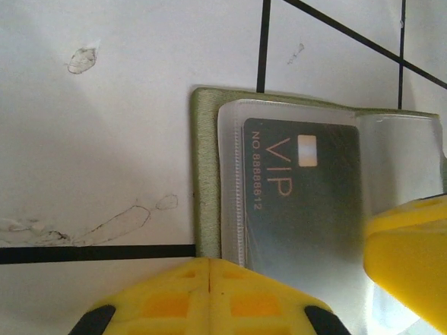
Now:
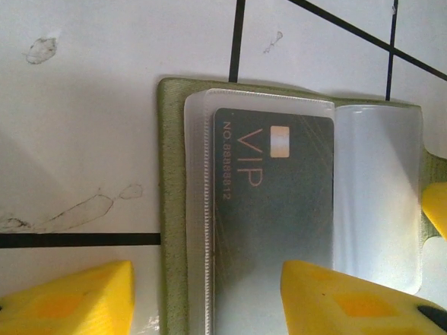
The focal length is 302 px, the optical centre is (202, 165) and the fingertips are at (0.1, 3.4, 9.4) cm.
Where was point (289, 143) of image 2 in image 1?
[316, 152]
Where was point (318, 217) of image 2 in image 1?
[349, 227]
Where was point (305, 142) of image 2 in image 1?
[332, 151]
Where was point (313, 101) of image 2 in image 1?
[335, 111]
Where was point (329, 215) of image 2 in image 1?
[359, 224]
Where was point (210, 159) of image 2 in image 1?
[241, 168]
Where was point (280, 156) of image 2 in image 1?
[309, 165]
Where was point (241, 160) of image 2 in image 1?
[270, 170]
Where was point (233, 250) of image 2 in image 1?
[266, 261]
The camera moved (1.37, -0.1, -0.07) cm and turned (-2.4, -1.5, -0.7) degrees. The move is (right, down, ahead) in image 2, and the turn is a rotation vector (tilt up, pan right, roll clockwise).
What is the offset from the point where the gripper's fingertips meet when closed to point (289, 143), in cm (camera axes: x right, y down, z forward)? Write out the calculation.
In image 1: (316, 152)
Lens distortion: small
With the camera's turn undone = (316, 152) rotated by (2.4, 1.5, 0.7) degrees = (326, 141)
Disparity in x = 326 − 289 = 37 px
Pixels from centre = 326 − 202 = 124 px
Depth = (focal length × move right − pixels from centre × move ahead) / disparity = (302 × 1.37 − 124 × (-0.07)) / 37 = (413.74 − (-8.68)) / 37 = 422.42 / 37 = 11.4 cm
Right of the camera = (x − centre x) × depth / focal length = (289 − 202) × 11.4 / 302 = 3.3 cm
Down from the camera = (y − centre y) × depth / focal length = (143 − 165) × 11.4 / 302 = -0.8 cm
Offset = (right, down, depth) − fingertips = (3.3, -0.8, 11.4) − (0.1, 3.4, 9.4) = (3.2, -4.2, 2.0) cm
Between the fingers? no
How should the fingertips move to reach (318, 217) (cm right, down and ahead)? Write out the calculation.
In image 1: (349, 227)
Lens distortion: small
With the camera's turn undone = (349, 227) rotated by (2.4, 1.5, 0.7) degrees = (357, 216)
Disparity in x = 357 − 318 = 39 px
Pixels from centre = 357 − 202 = 155 px
Depth = (focal length × move right − pixels from centre × move ahead) / disparity = (302 × 1.37 − 155 × (-0.07)) / 39 = (413.74 − (-10.85)) / 39 = 424.59 / 39 = 10.9 cm
Right of the camera = (x − centre x) × depth / focal length = (318 − 202) × 10.9 / 302 = 4.2 cm
Down from the camera = (y − centre y) × depth / focal length = (217 − 165) × 10.9 / 302 = 1.9 cm
Offset = (right, down, depth) − fingertips = (4.2, 1.9, 10.9) − (0.1, 3.4, 9.4) = (4.1, -1.5, 1.5) cm
Between the fingers? no
